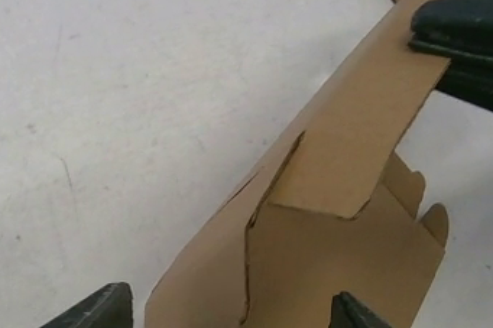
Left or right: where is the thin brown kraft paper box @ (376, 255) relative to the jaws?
right
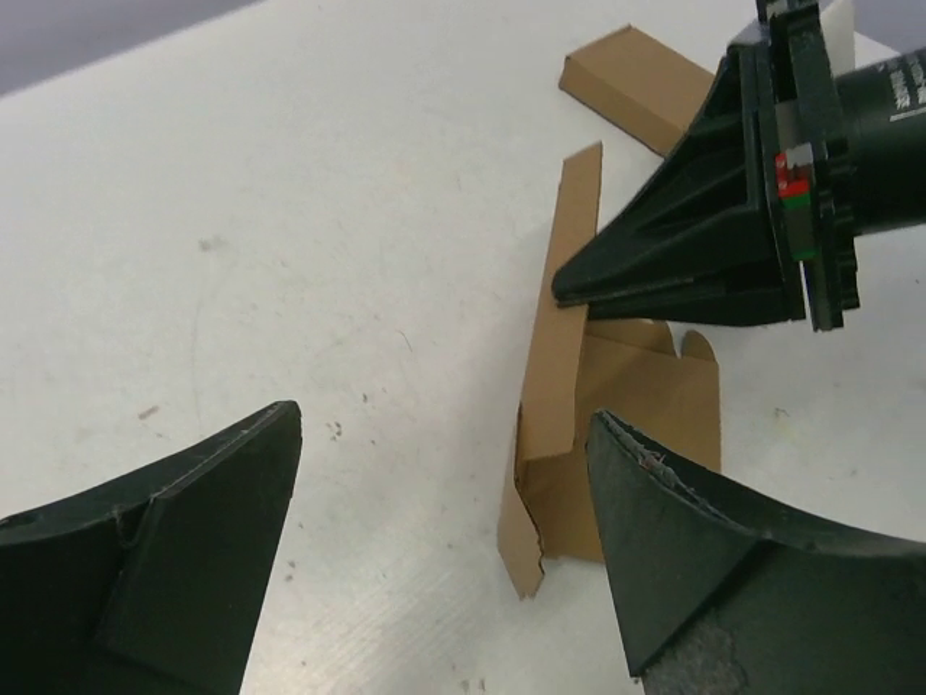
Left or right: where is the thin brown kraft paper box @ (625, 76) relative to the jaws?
right
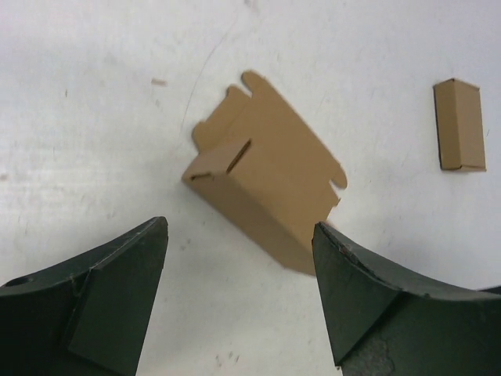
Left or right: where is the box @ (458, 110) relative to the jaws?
right
